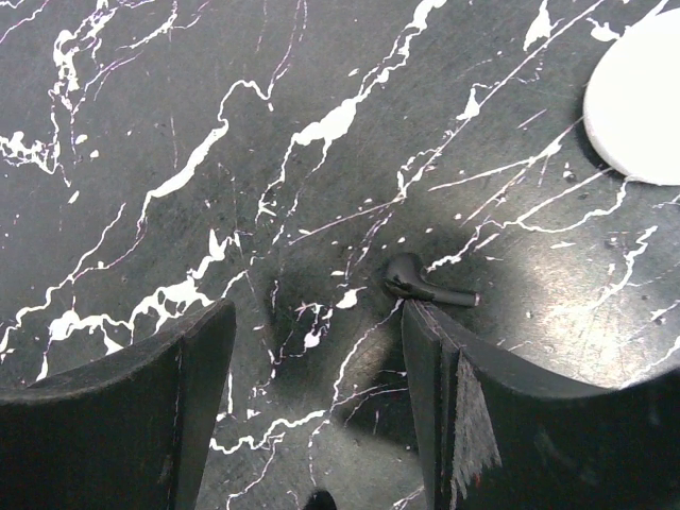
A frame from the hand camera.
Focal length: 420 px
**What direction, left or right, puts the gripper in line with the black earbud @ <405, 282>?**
right

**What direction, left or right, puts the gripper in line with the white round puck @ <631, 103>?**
right

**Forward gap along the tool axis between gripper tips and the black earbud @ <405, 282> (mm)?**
7mm

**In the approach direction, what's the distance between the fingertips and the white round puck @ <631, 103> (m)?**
0.031m

